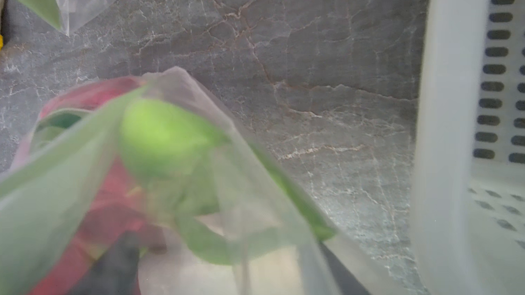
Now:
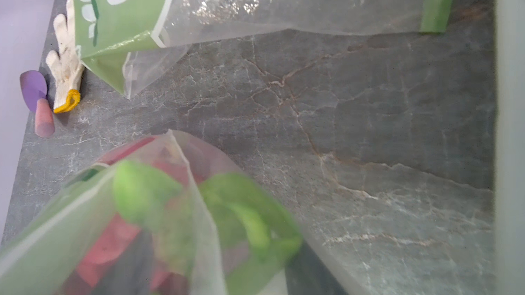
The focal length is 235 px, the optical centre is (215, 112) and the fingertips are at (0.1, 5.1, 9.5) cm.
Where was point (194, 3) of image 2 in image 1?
out of view
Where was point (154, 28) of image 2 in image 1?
out of view
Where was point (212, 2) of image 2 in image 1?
out of view
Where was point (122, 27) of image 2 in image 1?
out of view
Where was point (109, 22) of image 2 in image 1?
out of view
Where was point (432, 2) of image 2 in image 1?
out of view
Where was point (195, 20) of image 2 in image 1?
out of view
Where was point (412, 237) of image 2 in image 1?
[347, 145]
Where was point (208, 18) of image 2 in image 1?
out of view
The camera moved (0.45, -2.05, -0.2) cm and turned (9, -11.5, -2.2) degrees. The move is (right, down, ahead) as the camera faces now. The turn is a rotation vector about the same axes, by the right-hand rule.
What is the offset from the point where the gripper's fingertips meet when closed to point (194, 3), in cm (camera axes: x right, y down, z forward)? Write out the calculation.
Match in image 1: out of view, so can't triangulate
Estimated depth: about 15.8 cm
Right of the camera: about -1.4 cm
Down from the camera: about -6.8 cm
Offset = (right, down, depth) - fingertips = (-1.4, -6.8, 15.8) - (0.1, 5.1, 9.5) = (-1.5, -11.9, 6.3) cm
Would closing now pinch that exact spot? no
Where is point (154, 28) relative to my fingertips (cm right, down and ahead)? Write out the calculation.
Match in image 1: out of view, so can't triangulate
Estimated depth: about 17.3 cm
Right of the camera: about -4.5 cm
Down from the camera: about -5.8 cm
Offset = (right, down, depth) - fingertips = (-4.5, -5.8, 17.3) - (0.1, 5.1, 9.5) = (-4.6, -10.9, 7.8) cm
Would closing now pinch that exact spot? no
